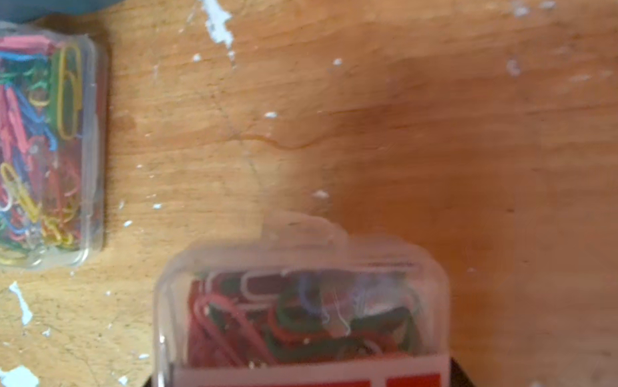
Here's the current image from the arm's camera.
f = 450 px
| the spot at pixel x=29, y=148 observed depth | 14cm. |
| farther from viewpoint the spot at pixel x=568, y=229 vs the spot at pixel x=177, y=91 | The spot at pixel x=177, y=91. |
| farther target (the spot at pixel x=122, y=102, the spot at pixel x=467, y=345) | The spot at pixel x=122, y=102. |
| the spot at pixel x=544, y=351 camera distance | 12cm. |
